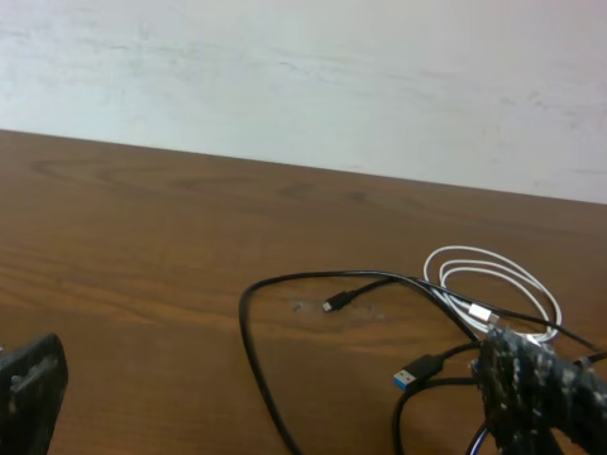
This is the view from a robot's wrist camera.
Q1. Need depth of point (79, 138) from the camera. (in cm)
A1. 58.3

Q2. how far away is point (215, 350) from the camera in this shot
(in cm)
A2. 30.1

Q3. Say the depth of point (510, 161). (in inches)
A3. 24.2

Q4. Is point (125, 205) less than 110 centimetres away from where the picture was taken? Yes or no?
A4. yes

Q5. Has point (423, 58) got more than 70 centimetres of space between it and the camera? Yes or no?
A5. no

